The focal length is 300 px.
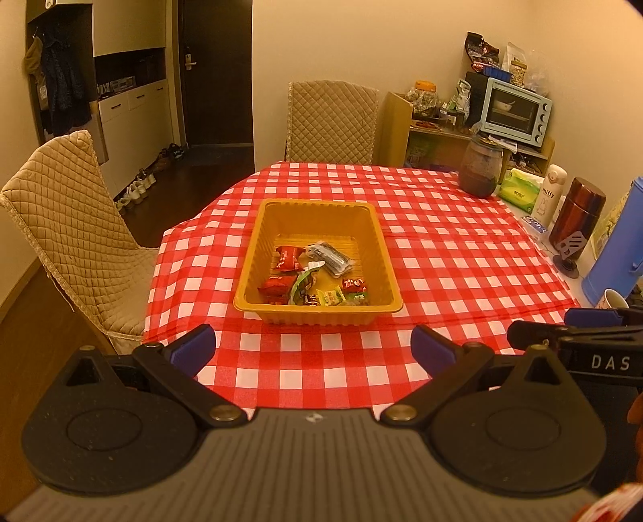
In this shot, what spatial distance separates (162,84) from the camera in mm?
2437

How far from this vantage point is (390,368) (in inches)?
14.37

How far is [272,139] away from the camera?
63.23 inches

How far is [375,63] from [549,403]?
167.6 centimetres

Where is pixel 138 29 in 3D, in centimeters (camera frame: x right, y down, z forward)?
(-155.1, -198.9, 173.8)

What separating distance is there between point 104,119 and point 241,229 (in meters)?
2.049

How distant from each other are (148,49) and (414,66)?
2.420 meters

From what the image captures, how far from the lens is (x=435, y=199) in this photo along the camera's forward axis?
74.5 centimetres

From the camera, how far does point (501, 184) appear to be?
79.5 cm

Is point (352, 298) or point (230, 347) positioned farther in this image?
point (352, 298)

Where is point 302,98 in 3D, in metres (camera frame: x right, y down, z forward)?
(-0.052, -0.719, 1.262)

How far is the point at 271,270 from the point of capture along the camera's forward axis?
19.90 inches

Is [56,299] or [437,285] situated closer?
[437,285]

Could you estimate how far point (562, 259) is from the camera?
0.562 meters

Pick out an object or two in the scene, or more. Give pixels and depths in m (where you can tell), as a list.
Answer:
- yellow plastic basket [249, 257]: 0.431 m
- blue jug [615, 249]
- grey packet [332, 257]: 0.500 m

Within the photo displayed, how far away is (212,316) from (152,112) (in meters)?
2.849

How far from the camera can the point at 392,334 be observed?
1.336ft

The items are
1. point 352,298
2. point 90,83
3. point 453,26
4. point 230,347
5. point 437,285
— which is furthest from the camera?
point 90,83
